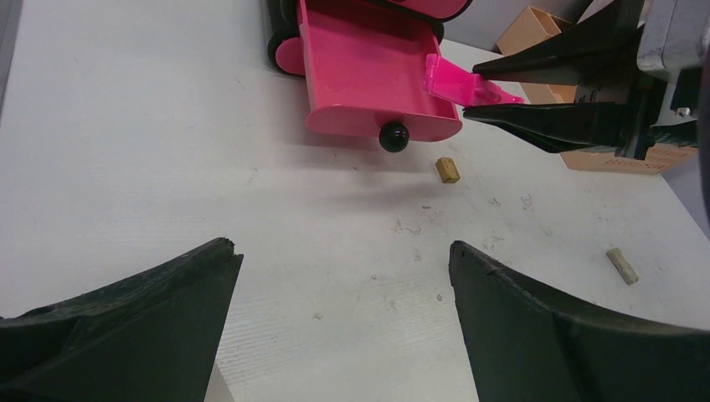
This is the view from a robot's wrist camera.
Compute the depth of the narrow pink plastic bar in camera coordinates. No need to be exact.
The narrow pink plastic bar sits about 27 cm away.
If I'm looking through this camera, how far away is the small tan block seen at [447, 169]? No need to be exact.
The camera is 47 cm from the small tan block seen at [447, 169].
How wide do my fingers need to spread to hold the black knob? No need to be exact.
I'd estimate 3 cm.
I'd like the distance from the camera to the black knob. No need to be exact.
35 cm, roughly.
